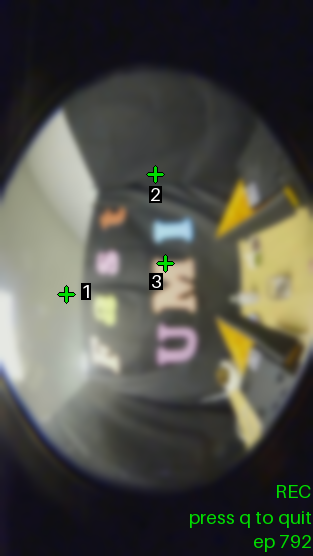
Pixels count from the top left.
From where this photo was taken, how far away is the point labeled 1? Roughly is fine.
about 211 cm
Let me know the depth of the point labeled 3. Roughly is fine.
about 95 cm
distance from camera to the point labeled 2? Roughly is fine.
about 97 cm
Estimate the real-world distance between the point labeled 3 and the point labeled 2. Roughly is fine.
about 77 cm
